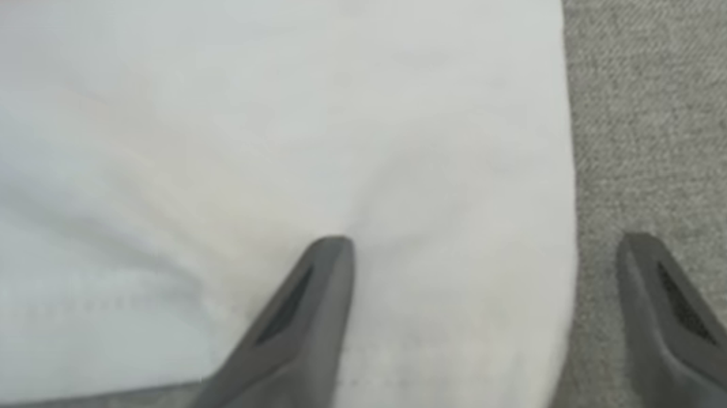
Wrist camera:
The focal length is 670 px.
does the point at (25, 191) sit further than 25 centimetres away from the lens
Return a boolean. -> false
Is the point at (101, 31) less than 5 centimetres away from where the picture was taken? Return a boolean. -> false
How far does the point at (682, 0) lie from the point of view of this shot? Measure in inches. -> 4.3
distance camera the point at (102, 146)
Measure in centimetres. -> 11.7
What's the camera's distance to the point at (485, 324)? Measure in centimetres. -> 9.8
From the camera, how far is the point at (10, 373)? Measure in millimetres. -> 110
